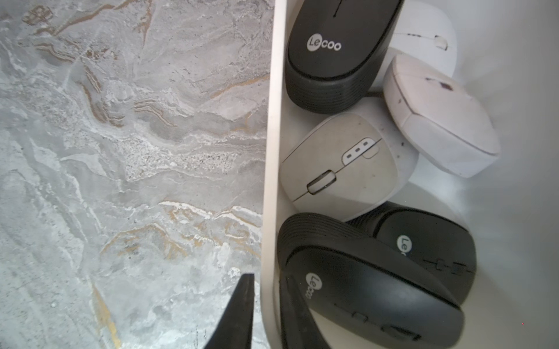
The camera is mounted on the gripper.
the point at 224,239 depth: 15.2 cm.
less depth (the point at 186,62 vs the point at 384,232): The point at 384,232.
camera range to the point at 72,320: 14.6 cm.
